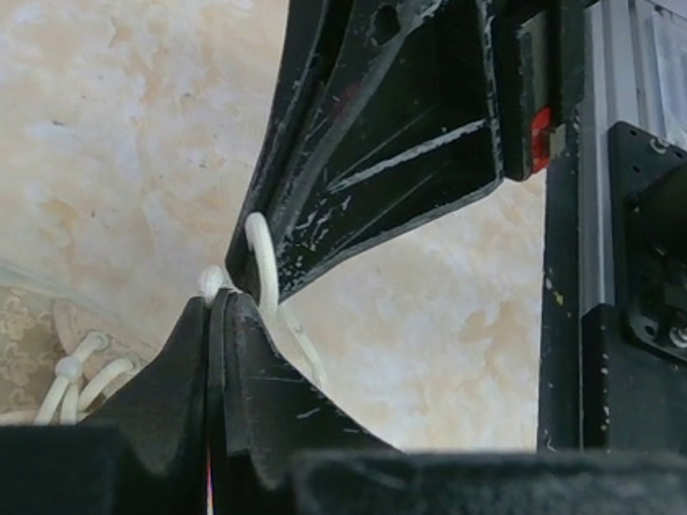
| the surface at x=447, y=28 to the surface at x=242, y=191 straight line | 22.7 centimetres |
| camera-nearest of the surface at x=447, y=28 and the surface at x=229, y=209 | The surface at x=447, y=28 |
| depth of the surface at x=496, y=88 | 19.4 centimetres |
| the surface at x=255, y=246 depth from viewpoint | 18.6 centimetres |
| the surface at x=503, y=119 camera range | 20.0 centimetres |
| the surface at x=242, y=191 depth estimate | 39.5 centimetres |
